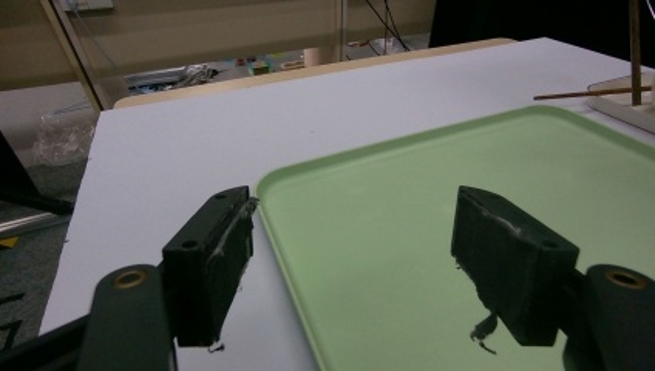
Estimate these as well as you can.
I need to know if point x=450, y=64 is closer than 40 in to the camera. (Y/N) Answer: Y
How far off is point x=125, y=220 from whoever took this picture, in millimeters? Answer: Close to 286 mm.
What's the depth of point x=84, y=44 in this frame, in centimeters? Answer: Looks like 142 cm.
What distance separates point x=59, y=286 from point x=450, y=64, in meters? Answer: The distance is about 0.57 m.
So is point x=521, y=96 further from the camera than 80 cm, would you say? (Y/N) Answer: N
